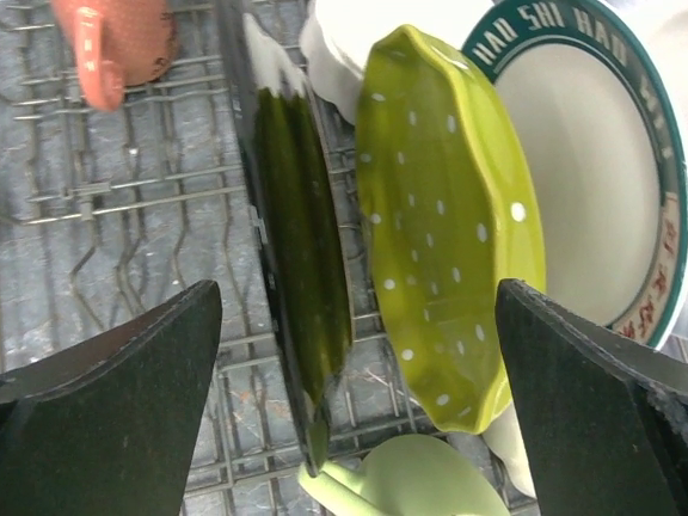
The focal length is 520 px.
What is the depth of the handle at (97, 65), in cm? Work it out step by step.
True size ≈ 6.1 cm
Opposite edges: (82, 7), (110, 110)
Size in the image = √((110 - 82)² + (110 - 7)²) = 107 px
Depth = focal length × true size / size in the image = 520 × 6.1 / 107 = 29.6 cm
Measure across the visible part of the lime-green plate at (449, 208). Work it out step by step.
True size ≈ 15.9 cm
Opposite edges: (419, 31), (486, 427)
Size in the image = √((486 - 419)² + (427 - 31)²) = 402 px
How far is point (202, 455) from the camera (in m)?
0.32
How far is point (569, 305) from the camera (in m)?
0.26
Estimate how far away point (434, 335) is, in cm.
28.2
